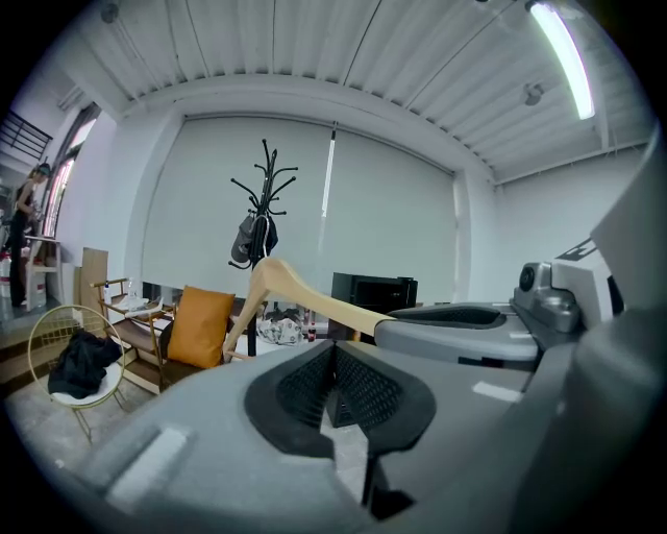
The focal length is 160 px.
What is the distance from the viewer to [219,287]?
1.134 m

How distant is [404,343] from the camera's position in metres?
0.084

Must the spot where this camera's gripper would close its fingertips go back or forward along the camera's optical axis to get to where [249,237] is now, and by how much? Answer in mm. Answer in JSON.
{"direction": "forward", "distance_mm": 705}

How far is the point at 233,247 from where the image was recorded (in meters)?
0.838

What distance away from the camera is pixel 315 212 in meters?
1.324

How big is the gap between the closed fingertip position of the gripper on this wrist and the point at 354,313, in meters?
0.027

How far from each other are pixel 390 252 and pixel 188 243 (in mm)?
1862

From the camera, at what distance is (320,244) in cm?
133.5

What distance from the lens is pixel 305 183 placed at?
1304 millimetres

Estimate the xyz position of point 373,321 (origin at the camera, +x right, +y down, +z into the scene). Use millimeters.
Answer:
(31, 45, 116)

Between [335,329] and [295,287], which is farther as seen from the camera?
[335,329]

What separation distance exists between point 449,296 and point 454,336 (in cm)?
219.5

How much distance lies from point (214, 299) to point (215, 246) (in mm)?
475

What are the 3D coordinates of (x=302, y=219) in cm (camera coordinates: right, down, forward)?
(-26.3, -38.6, 129.9)

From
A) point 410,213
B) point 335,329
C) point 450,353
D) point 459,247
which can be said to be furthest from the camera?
point 459,247

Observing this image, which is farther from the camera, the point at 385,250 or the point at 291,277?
the point at 385,250

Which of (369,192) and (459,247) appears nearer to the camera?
(369,192)

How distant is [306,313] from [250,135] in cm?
197.2

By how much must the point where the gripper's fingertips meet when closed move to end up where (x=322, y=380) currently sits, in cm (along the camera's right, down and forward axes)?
(-1.5, 1.9, -2.4)

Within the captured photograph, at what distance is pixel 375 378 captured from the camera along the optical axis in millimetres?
64

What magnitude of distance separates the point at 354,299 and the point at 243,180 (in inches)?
52.67

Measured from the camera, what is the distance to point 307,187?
51.54 inches

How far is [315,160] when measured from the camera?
1.324 metres

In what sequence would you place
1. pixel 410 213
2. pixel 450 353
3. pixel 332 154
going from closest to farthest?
pixel 450 353 → pixel 332 154 → pixel 410 213

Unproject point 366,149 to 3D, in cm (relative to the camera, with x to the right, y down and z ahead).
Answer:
(35.3, -124.0, 145.3)

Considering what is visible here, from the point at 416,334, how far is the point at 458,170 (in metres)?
2.714

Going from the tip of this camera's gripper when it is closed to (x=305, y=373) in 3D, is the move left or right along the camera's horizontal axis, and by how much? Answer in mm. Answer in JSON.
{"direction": "left", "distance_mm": 22}
